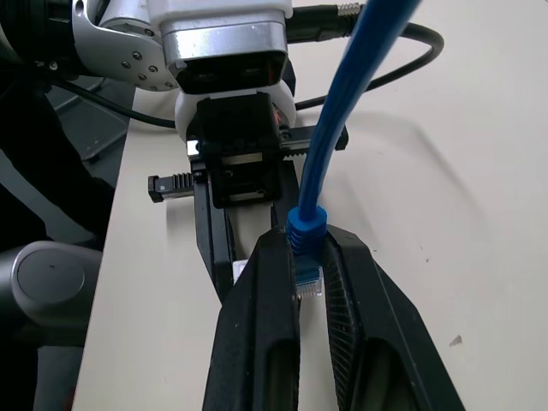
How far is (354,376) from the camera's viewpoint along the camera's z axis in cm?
6.3

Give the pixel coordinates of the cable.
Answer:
(307,229)

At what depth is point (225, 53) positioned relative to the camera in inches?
4.15

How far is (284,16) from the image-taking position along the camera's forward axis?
111 millimetres

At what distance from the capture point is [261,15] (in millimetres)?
107

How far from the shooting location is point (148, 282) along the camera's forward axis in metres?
0.179

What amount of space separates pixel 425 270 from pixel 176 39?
0.153 m

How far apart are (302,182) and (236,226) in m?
0.122

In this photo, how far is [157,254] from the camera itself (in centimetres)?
18.8

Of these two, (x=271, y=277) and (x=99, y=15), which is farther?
(x=99, y=15)

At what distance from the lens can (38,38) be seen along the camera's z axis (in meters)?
0.203

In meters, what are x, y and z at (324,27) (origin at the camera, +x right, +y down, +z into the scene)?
(0.021, -0.067, 0.126)

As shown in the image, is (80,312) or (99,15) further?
(80,312)

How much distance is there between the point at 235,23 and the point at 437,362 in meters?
0.105

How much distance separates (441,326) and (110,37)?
23.8cm

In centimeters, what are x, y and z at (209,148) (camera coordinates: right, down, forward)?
(-2.7, -2.6, 15.5)

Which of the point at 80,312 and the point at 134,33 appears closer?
the point at 134,33

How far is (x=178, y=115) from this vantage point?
179 millimetres
